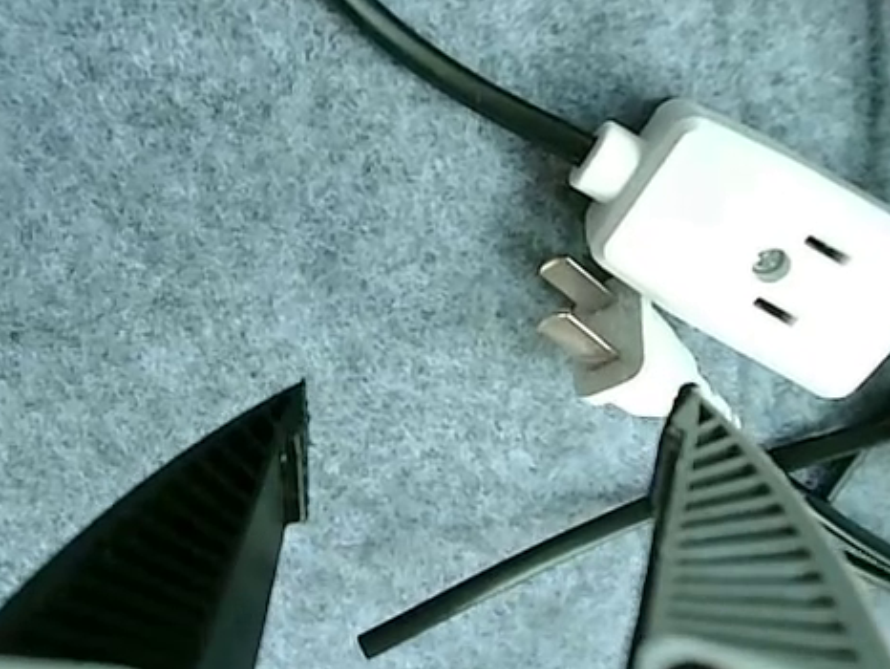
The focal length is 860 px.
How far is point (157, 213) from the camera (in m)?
0.153
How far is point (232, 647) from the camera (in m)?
0.093
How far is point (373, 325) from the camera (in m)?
0.162
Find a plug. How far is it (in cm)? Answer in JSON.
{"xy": [741, 237], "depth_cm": 12.9}
